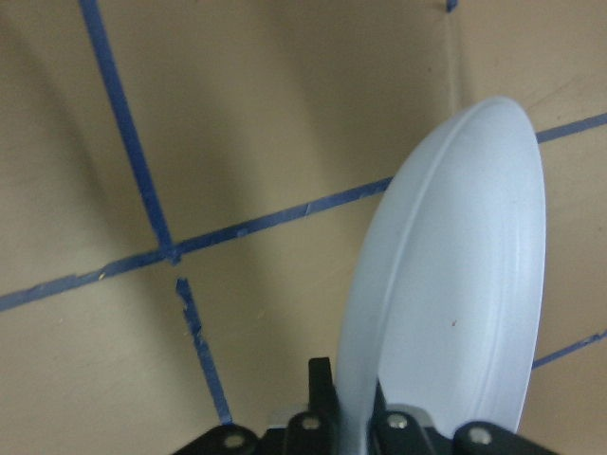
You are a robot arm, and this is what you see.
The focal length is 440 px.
**How far is pixel (297, 270) from me, looking through this camera?
[a] 94 millimeters [b] 181 millimeters [c] 349 millimeters**
c

**What's the straight distance from pixel (420, 394) over to pixel (81, 26)?
[a] 417 millimeters [b] 926 millimeters [c] 621 millimeters [d] 280 millimeters**
d

**Check if pixel (81, 26) is closer to camera than pixel (90, 274).
[a] Yes [b] No**
a

**I want to know how far pixel (405, 196) is from the camera.
[a] 83 millimeters [b] 143 millimeters**
b

**What depth would a depth sensor at the camera report for pixel (260, 172)?
[a] 182 millimeters [b] 553 millimeters [c] 317 millimeters [d] 962 millimeters**
c

**Quick one: depth of pixel (420, 394)?
[a] 214 millimeters [b] 384 millimeters [c] 1236 millimeters [d] 689 millimeters**
a

**Compute the norm of the vector from pixel (260, 172) to pixel (405, 196).
[a] 108 millimeters [b] 188 millimeters**
b

